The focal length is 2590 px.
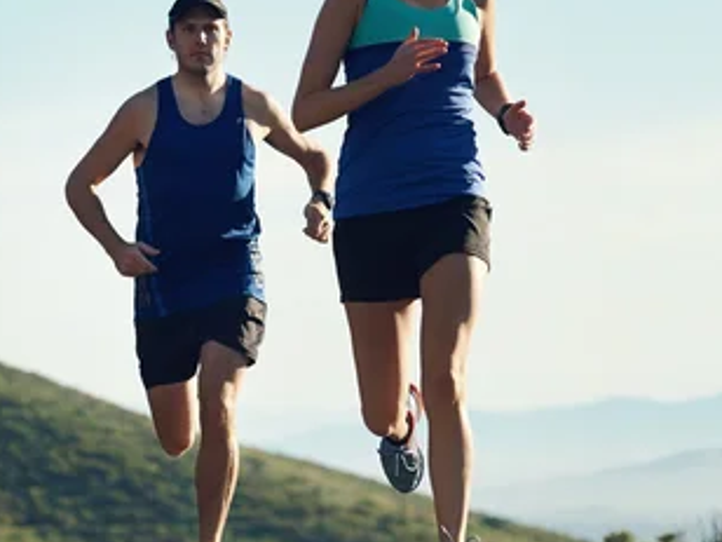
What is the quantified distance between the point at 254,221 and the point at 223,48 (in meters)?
0.77

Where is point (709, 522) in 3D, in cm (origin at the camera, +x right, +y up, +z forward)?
(291, -210, 2179)

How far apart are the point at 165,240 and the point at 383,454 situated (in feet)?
5.03

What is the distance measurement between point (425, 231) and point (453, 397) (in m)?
0.68

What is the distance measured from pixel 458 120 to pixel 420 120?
0.18 metres

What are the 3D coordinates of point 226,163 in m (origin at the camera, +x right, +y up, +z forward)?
(-0.58, 0.47, 11.23)

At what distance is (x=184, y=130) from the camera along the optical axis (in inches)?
444

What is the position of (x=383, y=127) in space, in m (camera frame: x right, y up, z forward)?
(0.09, 0.55, 10.02)

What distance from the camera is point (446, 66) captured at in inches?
398

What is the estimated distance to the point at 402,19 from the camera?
1006cm

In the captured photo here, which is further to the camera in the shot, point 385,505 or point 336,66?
point 385,505

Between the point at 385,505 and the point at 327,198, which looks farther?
the point at 385,505

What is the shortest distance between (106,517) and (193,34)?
213ft

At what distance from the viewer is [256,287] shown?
11.2 metres

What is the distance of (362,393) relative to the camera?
35.5ft

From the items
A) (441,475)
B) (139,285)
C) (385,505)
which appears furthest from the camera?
(385,505)

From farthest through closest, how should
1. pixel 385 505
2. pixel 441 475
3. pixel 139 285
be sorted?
pixel 385 505 > pixel 139 285 > pixel 441 475

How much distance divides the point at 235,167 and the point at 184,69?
0.51 metres

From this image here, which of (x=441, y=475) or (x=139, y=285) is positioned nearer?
(x=441, y=475)

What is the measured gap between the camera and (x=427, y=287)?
9.93 metres

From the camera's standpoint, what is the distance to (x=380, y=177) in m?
10.0

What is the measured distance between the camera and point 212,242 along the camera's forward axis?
1114cm

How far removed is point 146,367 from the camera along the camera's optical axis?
37.6 ft
